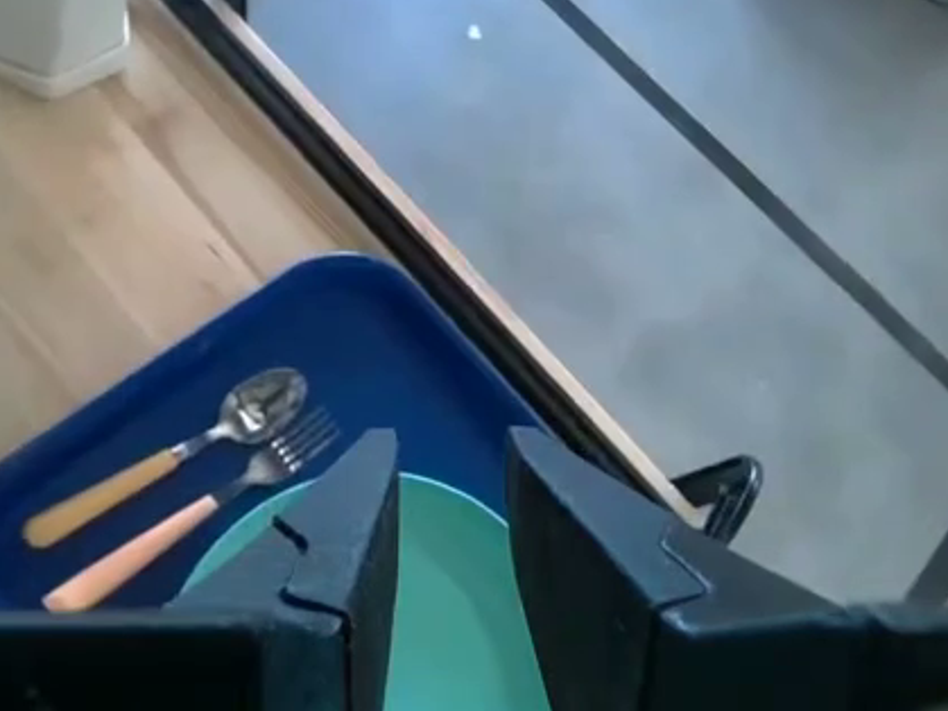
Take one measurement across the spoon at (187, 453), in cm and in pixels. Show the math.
True size: about 19.0 cm
Edge pixels: (41, 547), (304, 379)
Size in pixels = sqrt((304 - 41)^2 + (547 - 379)^2) = 312 px
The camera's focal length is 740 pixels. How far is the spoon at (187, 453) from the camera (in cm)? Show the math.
Depth = focal length * true size / size in pixels = 740 * 19.0 / 312 = 45.1 cm
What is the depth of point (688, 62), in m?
2.001
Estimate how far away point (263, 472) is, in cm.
48.4
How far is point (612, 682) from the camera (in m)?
0.070
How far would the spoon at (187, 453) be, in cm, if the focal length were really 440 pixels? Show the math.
Depth = focal length * true size / size in pixels = 440 * 19.0 / 312 = 26.8 cm
